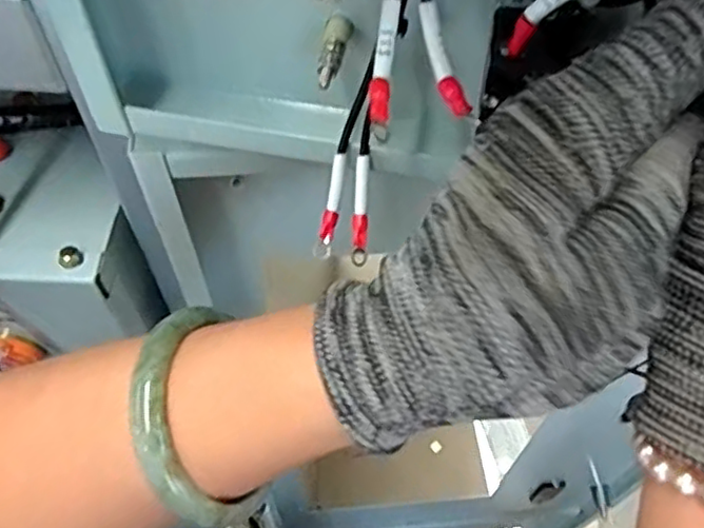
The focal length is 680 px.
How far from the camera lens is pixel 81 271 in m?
0.40

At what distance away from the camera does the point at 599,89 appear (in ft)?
0.49

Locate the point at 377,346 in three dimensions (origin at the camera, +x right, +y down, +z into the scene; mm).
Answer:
(7, 21, 173)

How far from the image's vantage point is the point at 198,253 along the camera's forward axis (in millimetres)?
340

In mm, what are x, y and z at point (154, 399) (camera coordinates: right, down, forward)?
(-59, 41, 207)

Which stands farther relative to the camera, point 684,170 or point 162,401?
point 162,401

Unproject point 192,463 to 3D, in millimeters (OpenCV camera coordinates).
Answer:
(-48, 60, 207)

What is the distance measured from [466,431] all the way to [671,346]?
1.61m

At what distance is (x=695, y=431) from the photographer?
0.16m

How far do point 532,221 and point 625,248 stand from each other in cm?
2.1

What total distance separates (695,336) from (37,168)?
0.40 m

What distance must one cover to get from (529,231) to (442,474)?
5.518ft

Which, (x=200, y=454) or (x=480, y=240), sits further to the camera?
(x=200, y=454)

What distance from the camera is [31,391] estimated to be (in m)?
0.24

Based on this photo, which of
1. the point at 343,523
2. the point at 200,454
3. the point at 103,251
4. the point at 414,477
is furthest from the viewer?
the point at 414,477

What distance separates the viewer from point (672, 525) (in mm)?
169

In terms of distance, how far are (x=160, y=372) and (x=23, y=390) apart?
0.07 metres

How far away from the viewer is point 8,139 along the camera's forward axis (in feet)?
1.45

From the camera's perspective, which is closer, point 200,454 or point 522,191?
point 522,191

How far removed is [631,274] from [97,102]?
199mm

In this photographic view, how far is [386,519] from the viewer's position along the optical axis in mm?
1052

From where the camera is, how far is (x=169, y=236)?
0.32 meters

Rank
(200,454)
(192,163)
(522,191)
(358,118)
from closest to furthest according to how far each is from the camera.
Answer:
(522,191) < (200,454) < (358,118) < (192,163)
